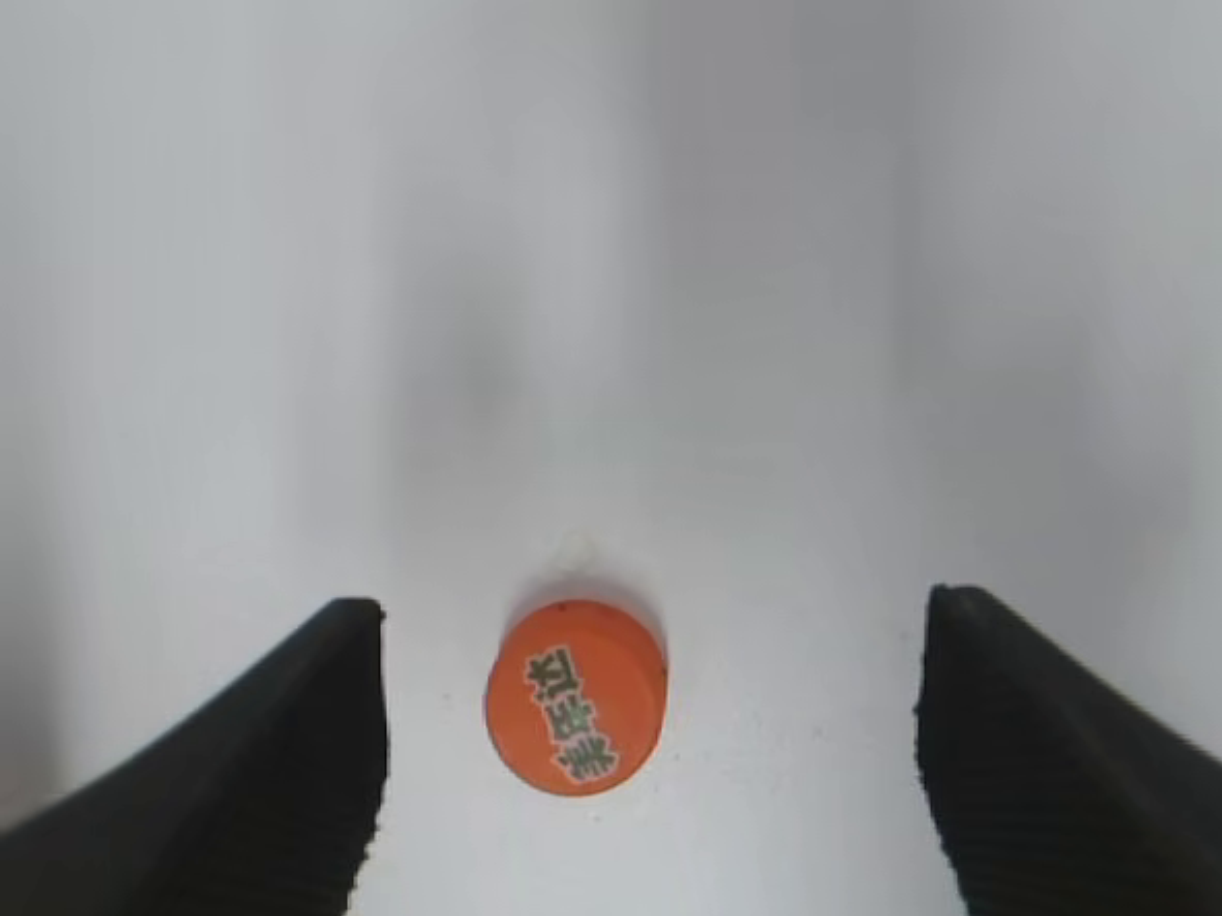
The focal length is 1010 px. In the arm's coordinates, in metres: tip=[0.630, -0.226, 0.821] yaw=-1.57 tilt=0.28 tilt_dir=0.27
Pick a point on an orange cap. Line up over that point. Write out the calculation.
Orange cap: at (575, 687)
Going straight down, the gripper lands at: (672, 569)
Gap right in the image ~ -0.014 m
Gap up in the image ~ -0.014 m
Image right, in the arm's axes = (cos(yaw), sin(yaw)) = (cos(-1.57), sin(-1.57)) = (0.001, -1.000)
Image up, in the arm's axes = (-sin(yaw), cos(yaw)) = (1.000, 0.001)
Move = gap right * image right + gap up * image up = -0.014 * (0.001, -1.000) + (-0.014) * (1.000, 0.001) = (-0.014, 0.014) m
Goal = tip + move = (0.630, -0.226) + (-0.014, 0.014) = (0.616, -0.212) m
Distance to move = sqrt((-0.014)**2 + 0.014**2) = 0.01980 m
Lined up before moving (within 0.02 m)? 0.01980 < 0.02, so yes
